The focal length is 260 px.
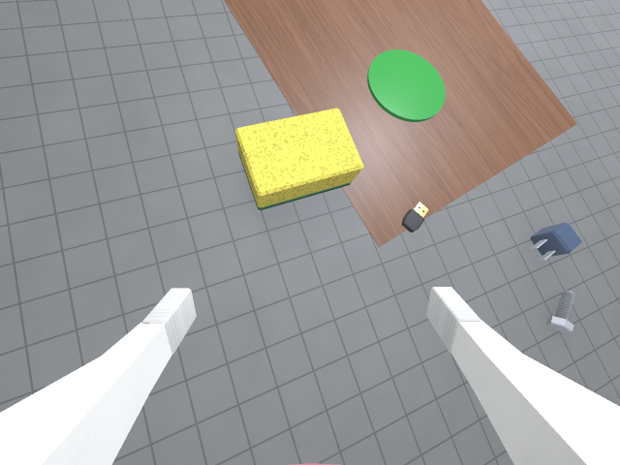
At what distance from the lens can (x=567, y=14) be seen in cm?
38.2

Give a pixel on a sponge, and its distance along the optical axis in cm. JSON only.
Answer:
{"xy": [297, 157], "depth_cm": 20.5}

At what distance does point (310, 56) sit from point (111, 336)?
30.7 centimetres

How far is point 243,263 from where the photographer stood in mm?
214

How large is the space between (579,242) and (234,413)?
33.7 centimetres

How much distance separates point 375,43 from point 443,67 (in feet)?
0.280

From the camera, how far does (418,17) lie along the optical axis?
321mm

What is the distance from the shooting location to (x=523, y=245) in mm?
269

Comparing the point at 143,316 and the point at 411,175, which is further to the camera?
the point at 411,175

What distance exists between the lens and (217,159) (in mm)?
231

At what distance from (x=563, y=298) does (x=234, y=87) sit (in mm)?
374

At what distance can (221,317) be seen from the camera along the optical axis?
7.90 inches

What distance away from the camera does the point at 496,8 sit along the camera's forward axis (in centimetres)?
35.5

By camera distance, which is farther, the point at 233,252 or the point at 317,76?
the point at 317,76

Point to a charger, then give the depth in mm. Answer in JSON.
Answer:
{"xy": [555, 240], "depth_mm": 250}

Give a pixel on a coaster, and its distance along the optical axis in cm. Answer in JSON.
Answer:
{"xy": [406, 85], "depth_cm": 28.6}

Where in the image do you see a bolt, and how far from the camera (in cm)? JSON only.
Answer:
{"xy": [563, 313], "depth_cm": 24.4}

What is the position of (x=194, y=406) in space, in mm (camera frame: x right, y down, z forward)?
(-81, 122, 184)

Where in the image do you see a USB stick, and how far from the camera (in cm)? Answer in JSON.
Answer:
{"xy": [415, 217], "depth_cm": 24.4}

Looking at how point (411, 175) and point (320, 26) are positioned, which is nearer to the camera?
point (411, 175)

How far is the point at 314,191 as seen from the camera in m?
0.227

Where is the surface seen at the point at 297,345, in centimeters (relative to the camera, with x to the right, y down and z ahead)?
(-0.9, 8.8, 20.6)
